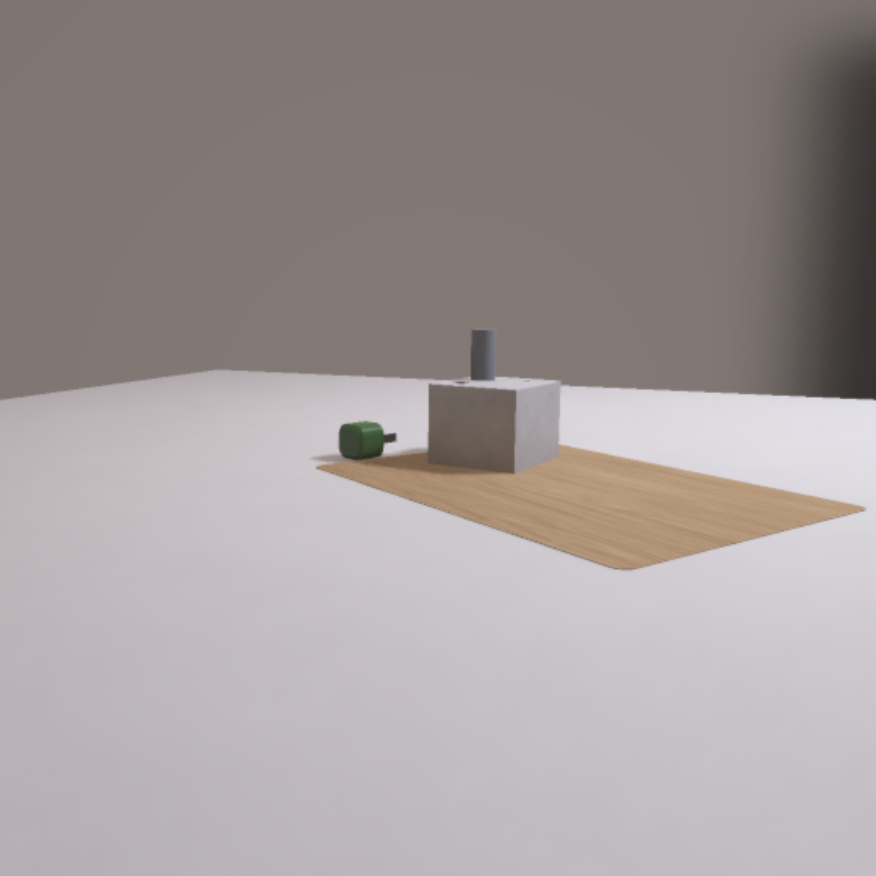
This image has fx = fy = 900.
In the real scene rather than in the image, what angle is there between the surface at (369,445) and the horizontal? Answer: 88 degrees
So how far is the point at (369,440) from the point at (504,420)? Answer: 99 mm
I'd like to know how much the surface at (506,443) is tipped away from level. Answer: 90 degrees
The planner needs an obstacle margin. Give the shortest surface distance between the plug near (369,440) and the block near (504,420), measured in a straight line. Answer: 36 mm
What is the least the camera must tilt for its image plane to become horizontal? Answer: 81 degrees
